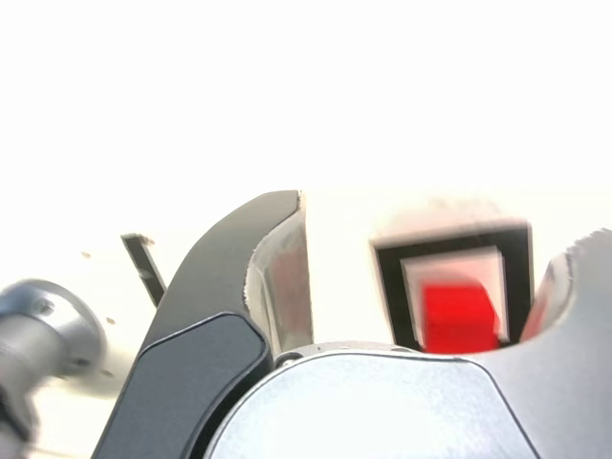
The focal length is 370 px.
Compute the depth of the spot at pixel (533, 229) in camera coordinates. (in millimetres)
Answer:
231 millimetres
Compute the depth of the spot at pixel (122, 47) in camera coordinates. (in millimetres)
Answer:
233 millimetres
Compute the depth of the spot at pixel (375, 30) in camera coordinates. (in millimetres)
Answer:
203 millimetres
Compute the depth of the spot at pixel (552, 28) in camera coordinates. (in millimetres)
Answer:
188 millimetres
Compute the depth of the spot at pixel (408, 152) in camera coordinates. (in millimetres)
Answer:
226 millimetres
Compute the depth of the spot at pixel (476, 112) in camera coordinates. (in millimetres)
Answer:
210 millimetres
